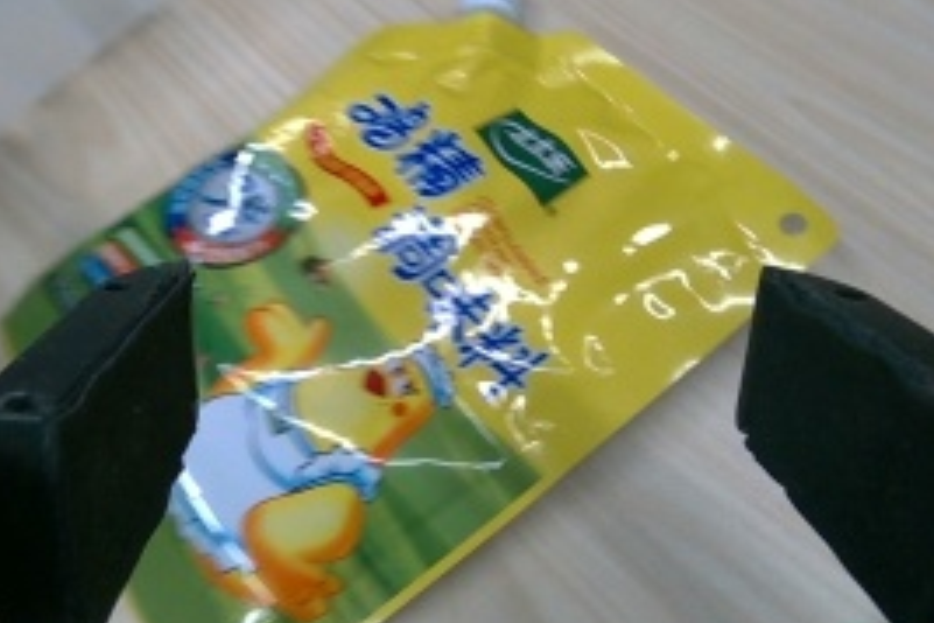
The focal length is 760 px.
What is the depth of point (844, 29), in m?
0.247
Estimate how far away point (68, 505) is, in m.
0.065
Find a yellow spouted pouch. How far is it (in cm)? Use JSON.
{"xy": [480, 239], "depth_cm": 21.2}
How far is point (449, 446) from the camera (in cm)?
19.2
